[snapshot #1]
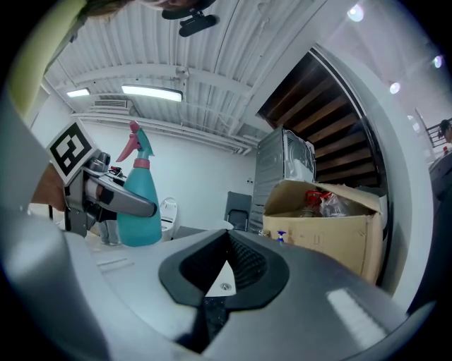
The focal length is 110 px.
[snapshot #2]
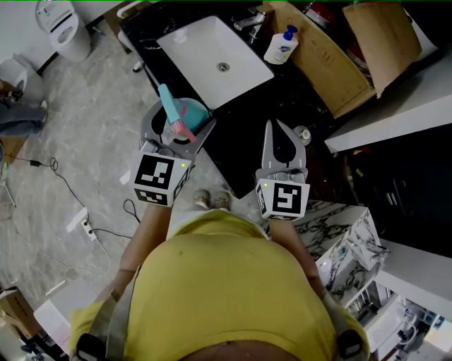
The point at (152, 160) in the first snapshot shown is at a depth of 2.22 meters.
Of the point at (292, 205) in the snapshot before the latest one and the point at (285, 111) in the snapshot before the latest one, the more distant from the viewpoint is the point at (285, 111) in the snapshot before the latest one.
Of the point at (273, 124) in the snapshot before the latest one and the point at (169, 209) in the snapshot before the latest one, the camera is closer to the point at (273, 124) in the snapshot before the latest one.
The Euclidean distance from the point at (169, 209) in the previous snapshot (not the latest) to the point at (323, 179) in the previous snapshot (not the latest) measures 3.21 meters.
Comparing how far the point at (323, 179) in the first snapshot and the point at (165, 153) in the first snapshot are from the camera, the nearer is the point at (323, 179) in the first snapshot.
